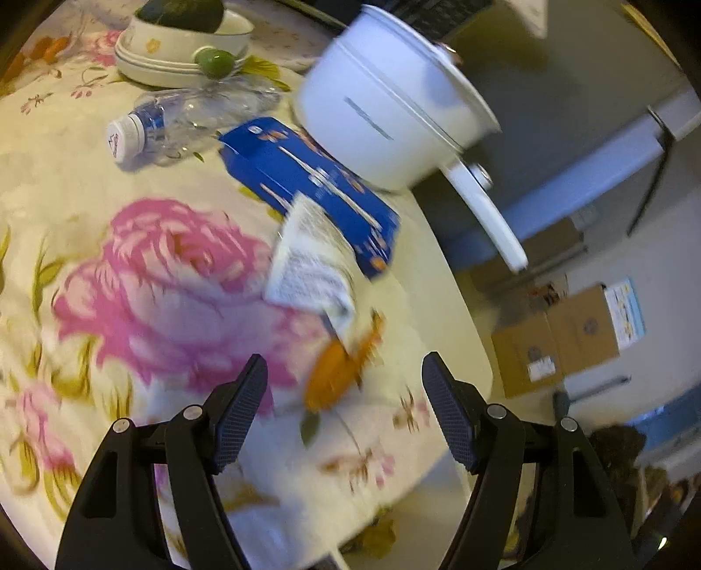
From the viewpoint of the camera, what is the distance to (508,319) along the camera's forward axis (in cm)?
141.1

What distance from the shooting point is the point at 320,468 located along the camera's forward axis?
0.465 feet

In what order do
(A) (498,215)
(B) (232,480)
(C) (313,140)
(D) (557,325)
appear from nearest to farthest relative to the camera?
(B) (232,480), (C) (313,140), (A) (498,215), (D) (557,325)

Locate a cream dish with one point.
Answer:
(175,62)

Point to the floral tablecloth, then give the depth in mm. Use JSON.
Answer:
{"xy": [145, 259], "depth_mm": 128}

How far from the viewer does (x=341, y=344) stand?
17.7 cm

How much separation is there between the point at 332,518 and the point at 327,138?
0.344 m

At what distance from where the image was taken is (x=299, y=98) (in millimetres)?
269

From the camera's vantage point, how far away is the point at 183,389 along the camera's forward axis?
117mm

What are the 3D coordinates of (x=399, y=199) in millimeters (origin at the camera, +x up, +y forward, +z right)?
(130, 367, 79)

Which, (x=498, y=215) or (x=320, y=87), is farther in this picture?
(x=498, y=215)

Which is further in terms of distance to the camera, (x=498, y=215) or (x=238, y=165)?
(x=498, y=215)

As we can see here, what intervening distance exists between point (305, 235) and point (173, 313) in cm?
9.6

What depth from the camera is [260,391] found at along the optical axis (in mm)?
103

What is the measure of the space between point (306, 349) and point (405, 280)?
0.151 meters

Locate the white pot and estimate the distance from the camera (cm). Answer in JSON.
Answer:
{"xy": [394, 110], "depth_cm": 22.0}

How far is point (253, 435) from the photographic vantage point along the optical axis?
12.9cm

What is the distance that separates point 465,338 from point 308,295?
240 mm

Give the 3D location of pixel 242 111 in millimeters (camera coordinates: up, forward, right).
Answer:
(162, 192, -93)

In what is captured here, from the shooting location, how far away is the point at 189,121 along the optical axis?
181 millimetres
